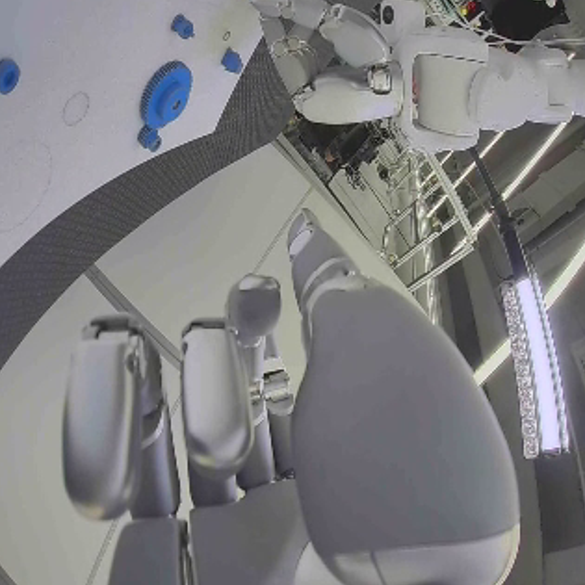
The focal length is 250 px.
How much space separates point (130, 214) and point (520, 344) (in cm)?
85.3

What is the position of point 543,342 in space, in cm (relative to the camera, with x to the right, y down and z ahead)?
(60.5, 7.9, 41.4)

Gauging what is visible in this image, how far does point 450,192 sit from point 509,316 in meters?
0.97

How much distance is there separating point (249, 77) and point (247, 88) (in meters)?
0.03

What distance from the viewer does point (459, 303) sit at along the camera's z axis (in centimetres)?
267.7

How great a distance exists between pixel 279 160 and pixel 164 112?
3.616 ft

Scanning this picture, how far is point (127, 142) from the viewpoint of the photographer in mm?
232

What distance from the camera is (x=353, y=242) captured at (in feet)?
4.45

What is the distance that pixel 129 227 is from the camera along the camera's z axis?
1.247 feet

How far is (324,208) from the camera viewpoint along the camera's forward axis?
139.1cm

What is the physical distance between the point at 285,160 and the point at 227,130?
87.6 centimetres

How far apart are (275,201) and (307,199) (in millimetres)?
203

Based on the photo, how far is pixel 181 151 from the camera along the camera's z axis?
0.37 metres

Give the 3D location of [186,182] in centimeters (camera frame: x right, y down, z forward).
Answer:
(-21.3, -17.8, 47.2)

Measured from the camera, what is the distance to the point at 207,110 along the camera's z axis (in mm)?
335

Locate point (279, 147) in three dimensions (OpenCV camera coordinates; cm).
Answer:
(-7.3, -58.9, 121.7)

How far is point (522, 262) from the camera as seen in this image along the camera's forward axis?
50.4cm

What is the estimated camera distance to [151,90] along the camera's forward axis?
202 mm
